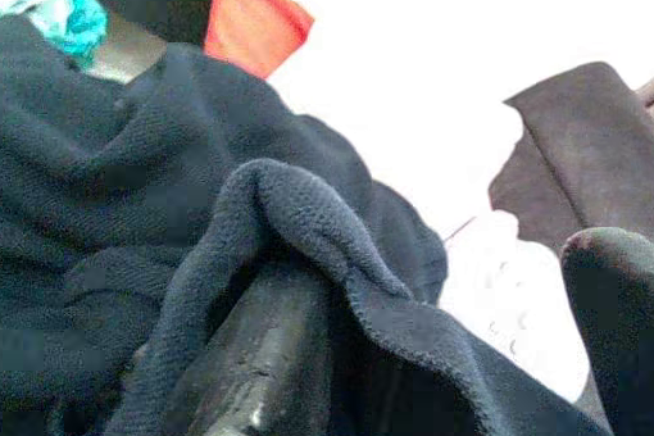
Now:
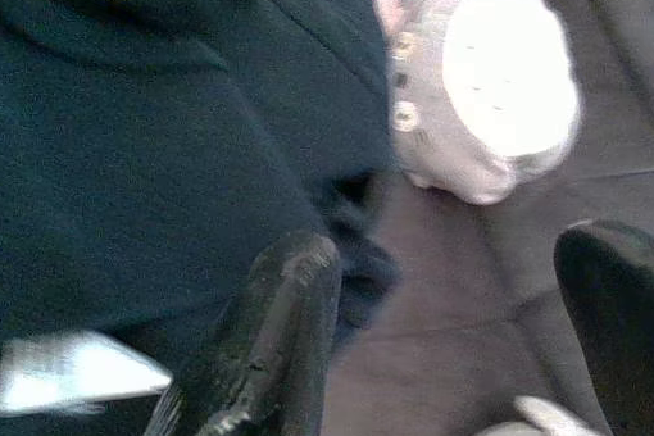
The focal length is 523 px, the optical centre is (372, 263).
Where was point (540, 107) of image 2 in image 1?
[556, 350]
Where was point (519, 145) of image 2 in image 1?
hidden
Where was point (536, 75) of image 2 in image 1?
[553, 319]
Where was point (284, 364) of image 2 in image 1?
on the gripper
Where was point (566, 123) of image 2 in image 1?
[580, 368]
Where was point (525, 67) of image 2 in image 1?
[542, 311]
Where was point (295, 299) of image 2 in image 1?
on the gripper
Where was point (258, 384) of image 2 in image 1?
on the gripper
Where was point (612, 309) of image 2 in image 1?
on the gripper
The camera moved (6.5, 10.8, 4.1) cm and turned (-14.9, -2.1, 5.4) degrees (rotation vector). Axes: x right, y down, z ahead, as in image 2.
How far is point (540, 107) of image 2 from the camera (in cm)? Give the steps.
In image 1: (556, 350)
Lens distortion: small
Without the rotation = (556, 350) rotated by (14.9, 2.1, -5.4) degrees = (578, 195)
Parallax in y = 195 − 107 = 88 px
Pixels from centre = 195 − 263 = -68 px
Depth = (focal length × move down − pixels from centre × move ahead) / parallax = (523 × 10.8 − (-68) × 4.1) / 88 = (5648.4 − (-278.8)) / 88 = 5927.2 / 88 = 67.4 cm
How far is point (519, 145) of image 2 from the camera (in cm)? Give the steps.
In image 1: hidden, so can't triangulate
Depth ≈ 66.1 cm
